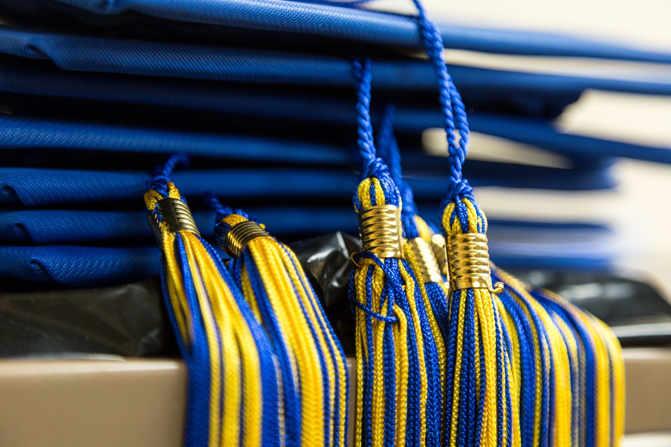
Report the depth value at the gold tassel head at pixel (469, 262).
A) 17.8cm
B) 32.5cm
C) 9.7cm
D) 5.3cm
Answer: A) 17.8cm
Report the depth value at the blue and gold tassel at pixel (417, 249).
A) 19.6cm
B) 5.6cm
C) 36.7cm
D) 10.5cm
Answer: A) 19.6cm
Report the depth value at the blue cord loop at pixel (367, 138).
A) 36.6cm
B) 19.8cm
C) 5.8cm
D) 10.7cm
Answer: B) 19.8cm
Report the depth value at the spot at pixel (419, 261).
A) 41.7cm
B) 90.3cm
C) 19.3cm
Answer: C) 19.3cm
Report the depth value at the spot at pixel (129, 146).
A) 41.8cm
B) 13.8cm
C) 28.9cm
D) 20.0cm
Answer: D) 20.0cm
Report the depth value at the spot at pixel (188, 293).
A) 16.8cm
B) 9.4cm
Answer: A) 16.8cm
